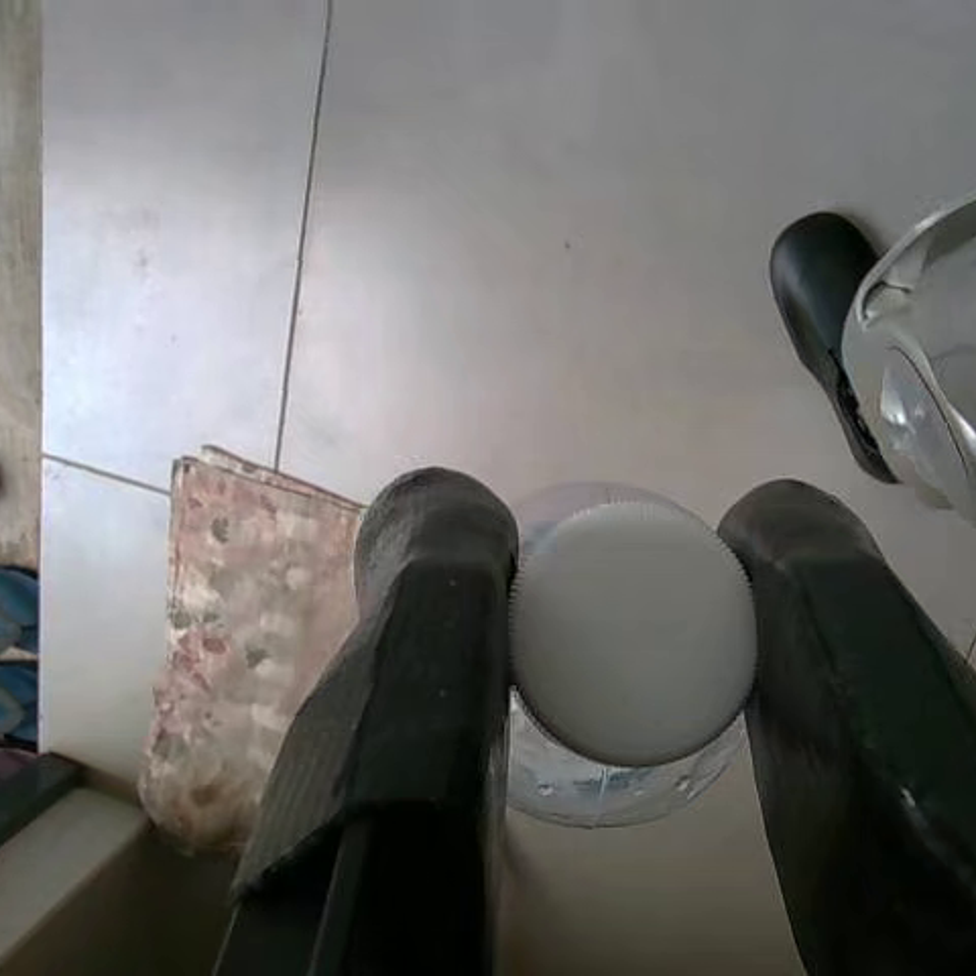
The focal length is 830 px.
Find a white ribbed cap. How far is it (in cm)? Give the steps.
Position in the image: (631, 598)
Edges: (633, 503), (633, 765)
Size in pixels = 765 - 503 = 262 px
Physical size ≈ 2.6 cm
Depth = focal length * physical size / size in pixels = 830 * 2.6 / 262 = 8.2 cm
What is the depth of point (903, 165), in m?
0.548
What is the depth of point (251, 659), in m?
0.770
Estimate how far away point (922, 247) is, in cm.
28.1
